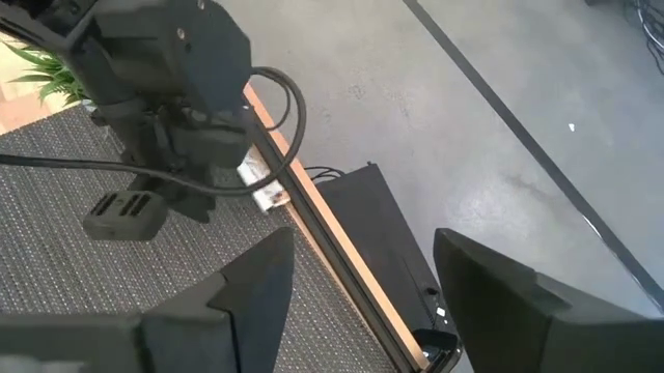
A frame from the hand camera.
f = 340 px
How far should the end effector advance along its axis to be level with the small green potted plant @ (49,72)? About 9.5 in along the axis.
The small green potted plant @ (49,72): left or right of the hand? Looks like left.
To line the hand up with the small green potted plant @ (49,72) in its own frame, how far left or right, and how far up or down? Move 11.1 in left and 1.8 in up.
